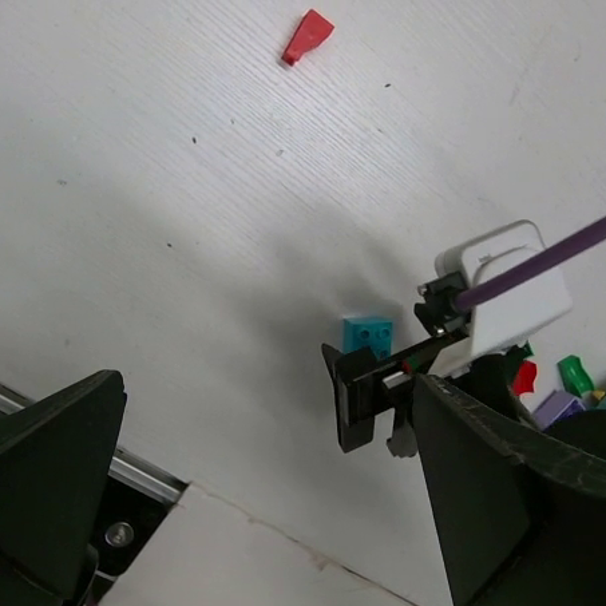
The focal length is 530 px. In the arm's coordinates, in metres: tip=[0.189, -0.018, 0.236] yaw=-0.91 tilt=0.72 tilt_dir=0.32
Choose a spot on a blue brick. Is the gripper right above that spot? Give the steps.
Blue brick: at (364, 331)
Going straight down, the gripper lands at: (186, 283)
Error right in the image ≈ 0.126 m
Error up in the image ≈ -0.037 m
Image right, in the arm's axes = (cos(yaw), sin(yaw)) = (cos(-0.91), sin(-0.91)) = (0.614, -0.790)
Image up, in the arm's axes = (-sin(yaw), cos(yaw)) = (0.790, 0.614)
Move = error right × image right + error up × image up = 0.126 × (0.614, -0.790) + (-0.037) × (0.790, 0.614) = (0.048, -0.122) m
Goal = tip + move = (0.189, -0.018) + (0.048, -0.122) = (0.237, -0.140) m
Length of the move = √(0.048² + (-0.122)²) = 0.131 m
Lined up (within 0.02 m)? 0.131 ≥ 0.02, so no
